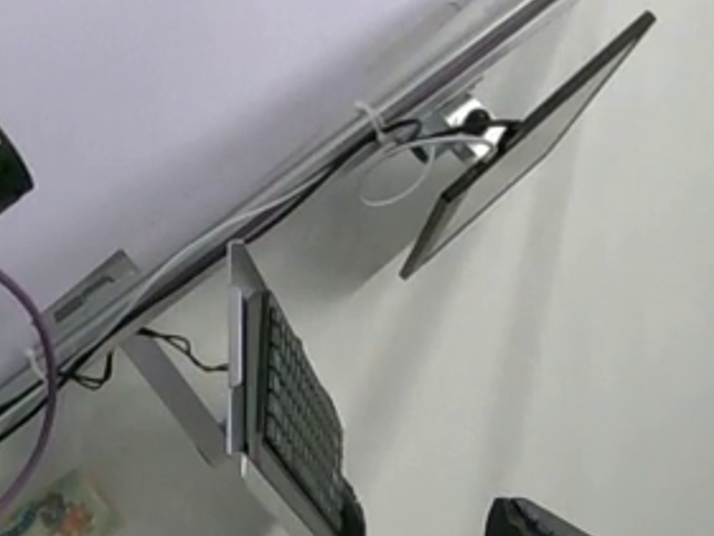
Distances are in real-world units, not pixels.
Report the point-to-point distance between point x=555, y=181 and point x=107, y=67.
roughly 50.8 cm
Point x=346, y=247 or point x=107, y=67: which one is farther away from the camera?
Point x=346, y=247 is further.
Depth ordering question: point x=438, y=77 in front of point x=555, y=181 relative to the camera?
yes
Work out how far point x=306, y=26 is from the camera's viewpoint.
Close to 86.3 cm.
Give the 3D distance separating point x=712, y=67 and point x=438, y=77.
Roughly 39.6 cm.
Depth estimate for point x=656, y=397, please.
About 128.2 cm from the camera.
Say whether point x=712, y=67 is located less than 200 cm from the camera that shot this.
yes
